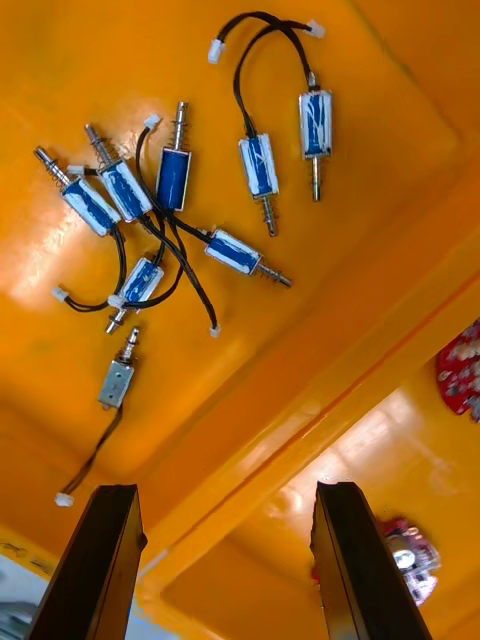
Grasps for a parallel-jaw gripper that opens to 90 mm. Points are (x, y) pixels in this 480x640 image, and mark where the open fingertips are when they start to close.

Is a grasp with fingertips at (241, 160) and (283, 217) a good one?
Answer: No

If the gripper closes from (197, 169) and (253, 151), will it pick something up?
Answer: No

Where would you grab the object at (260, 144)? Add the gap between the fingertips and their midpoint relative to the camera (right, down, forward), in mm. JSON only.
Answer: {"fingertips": [[234, 184], [285, 160]], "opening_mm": 29, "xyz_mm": [16, -73, 208]}

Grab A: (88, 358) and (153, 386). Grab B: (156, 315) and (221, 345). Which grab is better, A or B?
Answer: A

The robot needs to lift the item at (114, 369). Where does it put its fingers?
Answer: [[97, 351], [153, 373]]

